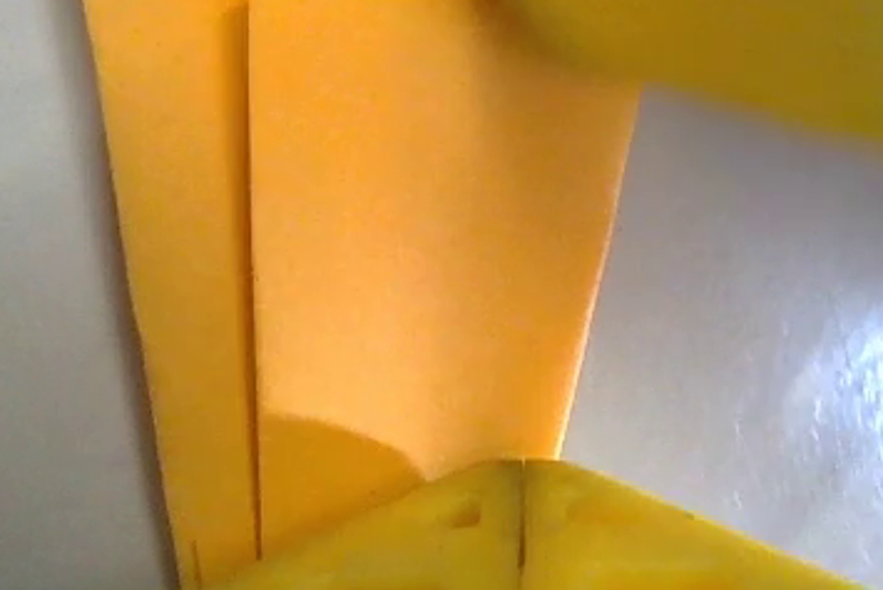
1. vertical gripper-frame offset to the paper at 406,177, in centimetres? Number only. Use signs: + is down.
-3.4
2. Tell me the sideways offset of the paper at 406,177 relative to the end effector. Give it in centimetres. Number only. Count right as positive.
-1.0
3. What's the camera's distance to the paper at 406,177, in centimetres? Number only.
8.2
